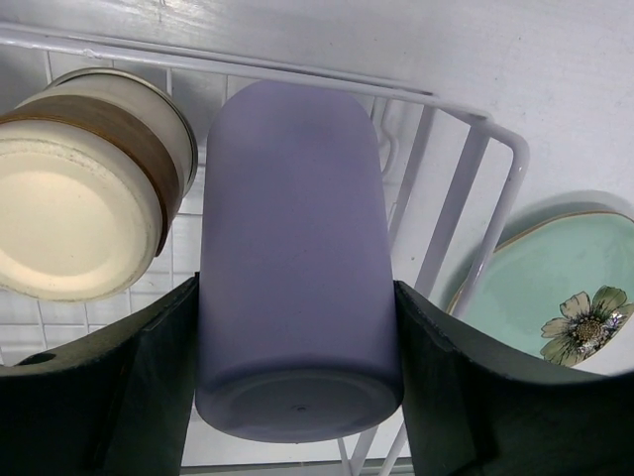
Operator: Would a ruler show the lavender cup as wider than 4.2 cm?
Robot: yes
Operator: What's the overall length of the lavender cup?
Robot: The physical length of the lavender cup comes to roughly 13.0 cm.
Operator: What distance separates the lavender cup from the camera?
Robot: The depth of the lavender cup is 11.3 cm.
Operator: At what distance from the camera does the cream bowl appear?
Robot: The cream bowl sits 12.1 cm from the camera.
